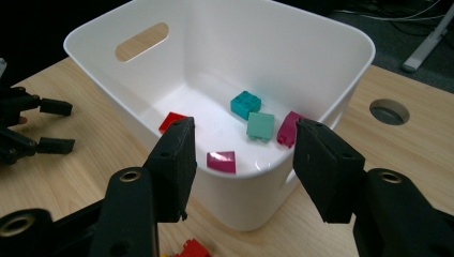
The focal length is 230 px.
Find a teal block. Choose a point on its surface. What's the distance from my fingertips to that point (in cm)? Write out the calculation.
Where the fingertips would meet: at (244, 142), depth ≈ 11.2 cm
Teal block: at (260, 122), depth ≈ 29.7 cm
Ahead = object depth − fingertip depth = 29.7 − 11.2 = 18.5 cm
Right of the fingertips ≈ 3.5 cm
Down from the fingertips ≈ -1.4 cm
Straight-line distance = √(ahead² + right² + down²) = √(18.5² + 3.5² + (-1.4)²) = 18.9 cm
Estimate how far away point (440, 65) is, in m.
1.258
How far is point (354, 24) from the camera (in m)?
1.570
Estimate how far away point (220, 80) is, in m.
0.379
